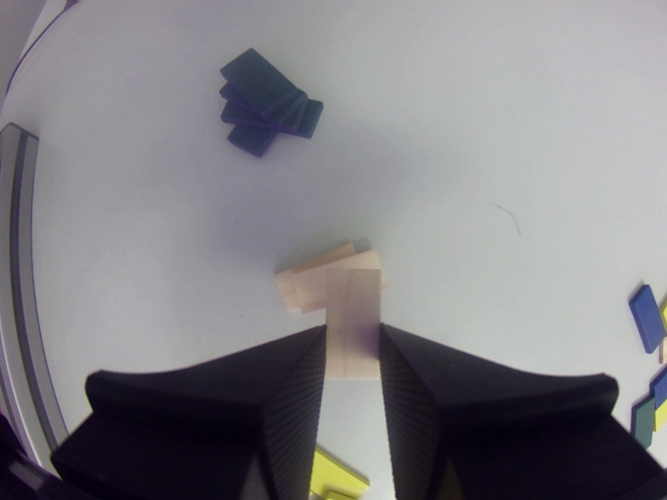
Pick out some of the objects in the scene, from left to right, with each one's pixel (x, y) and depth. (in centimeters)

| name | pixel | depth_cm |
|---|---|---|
| blue block | [235, 113] | 15.2 |
| blue block | [255, 141] | 15.8 |
| blue block | [264, 90] | 14.1 |
| blue block | [288, 116] | 14.7 |
| yellow block | [329, 474] | 13.6 |

